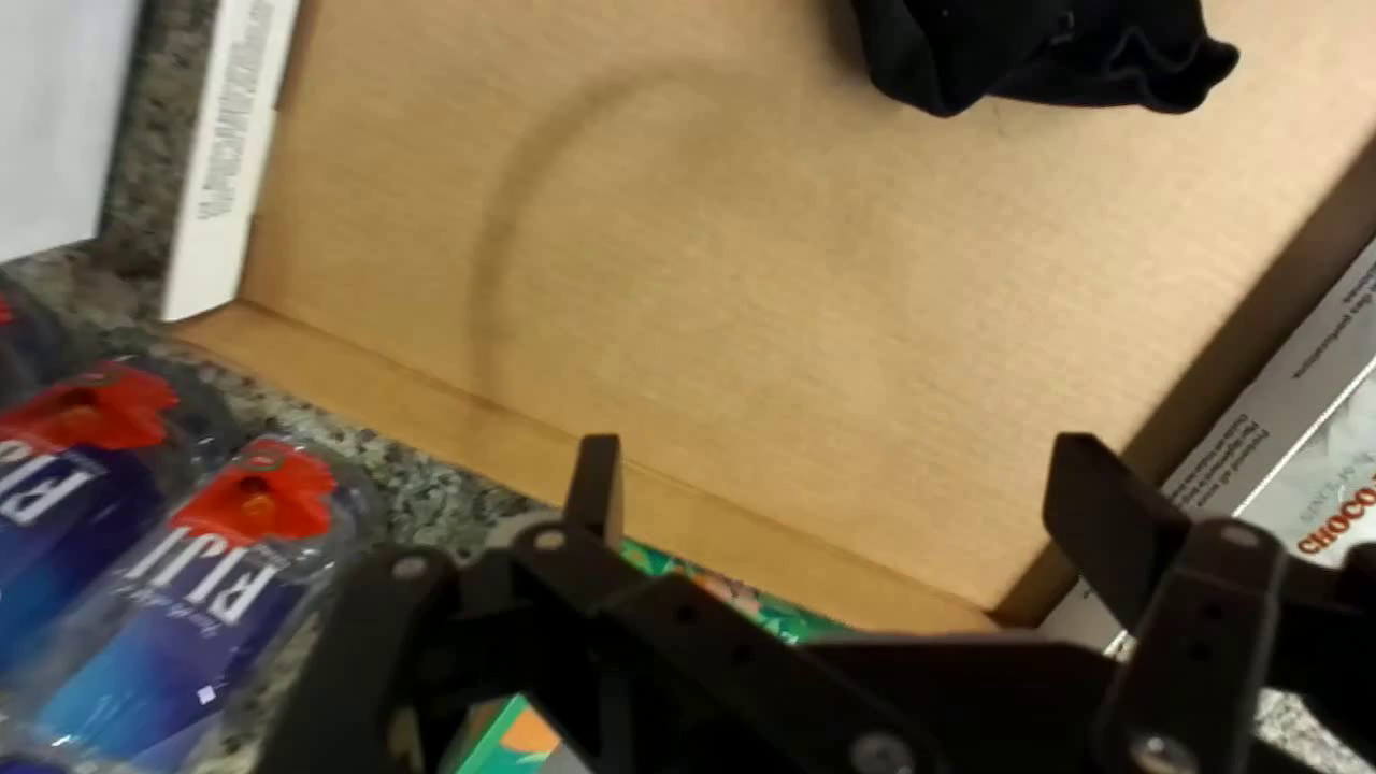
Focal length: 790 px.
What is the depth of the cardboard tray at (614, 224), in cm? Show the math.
Physical size ~ 43.0 cm
Edge pixels: (169, 315), (1303, 315)
Size in the image = 1303 - 169 = 1134 px
Distance = focal length * physical size / size in the image = 790 * 43.0 / 1134 = 30.0 cm
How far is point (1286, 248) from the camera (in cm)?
29.5
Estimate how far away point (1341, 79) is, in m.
0.272
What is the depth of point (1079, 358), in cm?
31.6
